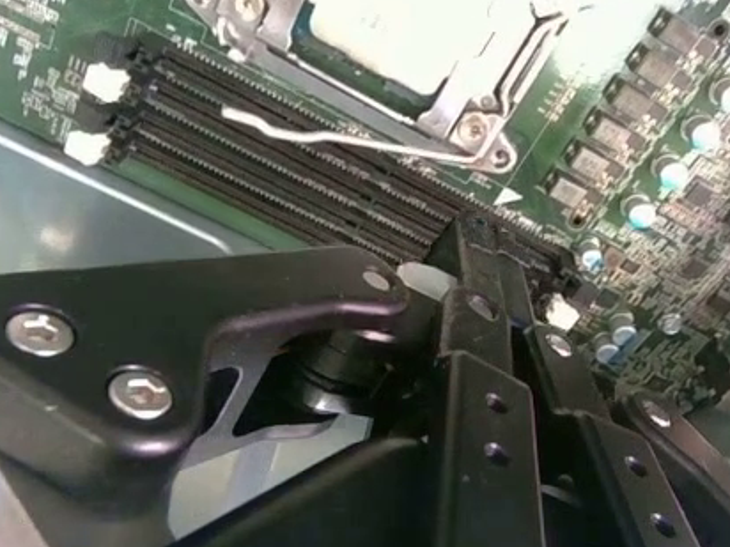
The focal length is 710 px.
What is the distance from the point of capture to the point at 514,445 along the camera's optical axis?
0.273ft

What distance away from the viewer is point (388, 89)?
0.198 meters

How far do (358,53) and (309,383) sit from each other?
11.2 cm

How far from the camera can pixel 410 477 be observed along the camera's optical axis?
8.2 centimetres

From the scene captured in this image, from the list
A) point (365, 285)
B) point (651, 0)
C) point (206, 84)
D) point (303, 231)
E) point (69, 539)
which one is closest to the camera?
point (69, 539)

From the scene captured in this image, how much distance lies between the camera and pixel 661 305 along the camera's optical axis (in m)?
0.228

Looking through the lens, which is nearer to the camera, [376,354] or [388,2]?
[376,354]

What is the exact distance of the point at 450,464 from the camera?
0.075 m

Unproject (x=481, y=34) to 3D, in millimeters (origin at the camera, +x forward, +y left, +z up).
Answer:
(185, -31, 63)

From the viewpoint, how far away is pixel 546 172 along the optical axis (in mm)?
209

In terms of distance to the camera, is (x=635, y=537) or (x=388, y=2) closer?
(x=635, y=537)

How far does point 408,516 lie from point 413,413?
2.3 centimetres

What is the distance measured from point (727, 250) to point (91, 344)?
0.659ft

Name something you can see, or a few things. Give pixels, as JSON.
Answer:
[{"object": "thin wire locking lever", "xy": [323, 135]}]

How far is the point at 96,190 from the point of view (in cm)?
21.9

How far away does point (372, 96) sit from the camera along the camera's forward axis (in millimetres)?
201

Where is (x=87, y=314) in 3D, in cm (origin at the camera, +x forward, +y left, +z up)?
(7.8, 2.9, -0.4)
